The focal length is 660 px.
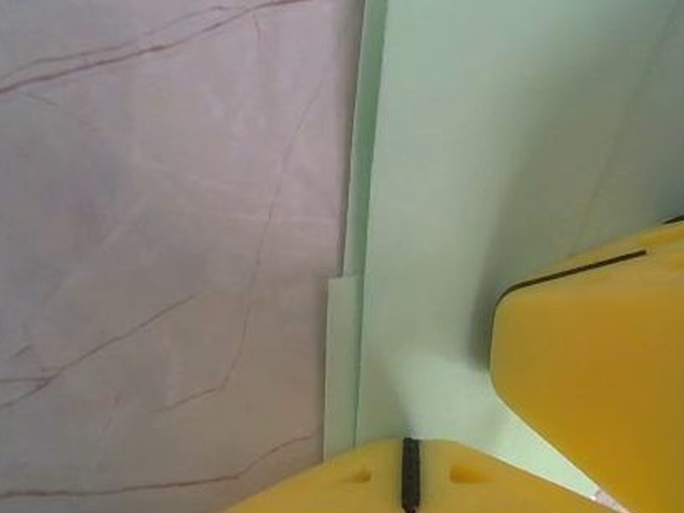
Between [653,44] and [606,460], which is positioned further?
[653,44]

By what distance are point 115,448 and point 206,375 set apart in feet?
0.040

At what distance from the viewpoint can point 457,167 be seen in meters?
0.089

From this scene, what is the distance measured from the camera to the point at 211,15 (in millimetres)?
71

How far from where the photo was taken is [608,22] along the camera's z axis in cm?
9.6

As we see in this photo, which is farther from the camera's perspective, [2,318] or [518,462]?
[518,462]

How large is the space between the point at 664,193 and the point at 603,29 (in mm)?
33

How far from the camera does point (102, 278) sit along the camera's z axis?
72 millimetres

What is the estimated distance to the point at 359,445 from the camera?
0.299ft

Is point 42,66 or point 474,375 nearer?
point 42,66

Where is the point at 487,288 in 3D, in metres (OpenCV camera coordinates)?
(0.022, 0.005, 0.095)

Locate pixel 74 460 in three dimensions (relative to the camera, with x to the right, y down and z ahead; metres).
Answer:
(-0.029, 0.022, 0.075)

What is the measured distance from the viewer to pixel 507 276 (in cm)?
9.7

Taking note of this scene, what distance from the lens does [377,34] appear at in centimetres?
8.0

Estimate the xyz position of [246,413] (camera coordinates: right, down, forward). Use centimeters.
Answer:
(-1.2, 1.9, 8.3)

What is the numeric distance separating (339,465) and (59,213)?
0.044 m

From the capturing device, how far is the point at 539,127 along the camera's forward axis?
0.094 meters

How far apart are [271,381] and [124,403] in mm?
17

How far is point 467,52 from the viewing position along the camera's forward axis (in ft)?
0.281

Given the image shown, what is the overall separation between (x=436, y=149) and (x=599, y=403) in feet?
0.125
